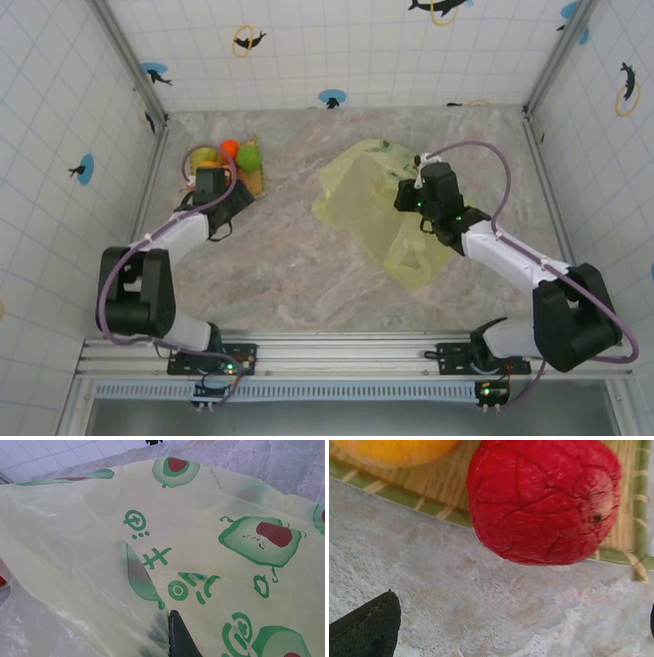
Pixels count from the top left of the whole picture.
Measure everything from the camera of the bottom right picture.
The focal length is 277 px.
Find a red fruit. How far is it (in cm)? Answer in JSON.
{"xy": [544, 492], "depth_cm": 9.7}
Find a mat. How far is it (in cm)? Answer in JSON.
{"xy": [438, 485], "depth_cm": 14.7}
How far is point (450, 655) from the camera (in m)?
0.144
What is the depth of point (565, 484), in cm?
9.7
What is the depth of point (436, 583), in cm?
14.7
